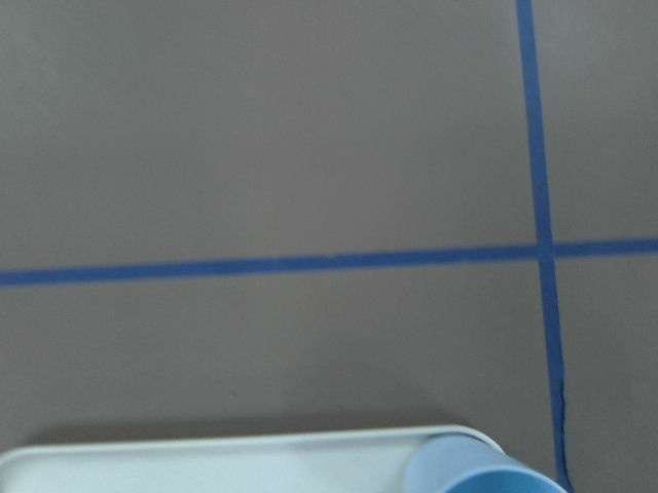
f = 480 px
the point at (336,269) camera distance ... 0.30 metres
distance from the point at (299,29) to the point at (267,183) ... 0.10 metres
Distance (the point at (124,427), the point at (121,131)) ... 0.18 metres
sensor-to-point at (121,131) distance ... 0.30 metres
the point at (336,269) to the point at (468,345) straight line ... 0.09 metres
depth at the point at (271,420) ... 0.29 metres
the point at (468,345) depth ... 0.29 metres
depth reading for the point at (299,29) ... 0.31 metres
